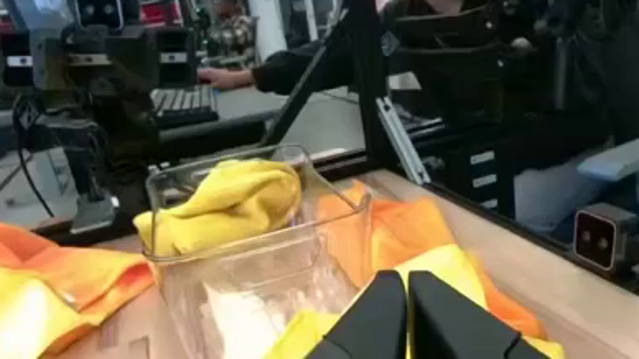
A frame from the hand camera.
Seen from the camera, the table near 320,317 lies at a depth of 14.5 inches.
Relative to the camera, the point at 50,247 sits at a depth of 26.5 inches.
Between the point at 463,142 and the point at 231,129, the one lying at greater depth is the point at 231,129.
Measured from the camera, the point at 104,17 is 23.0 inches away.
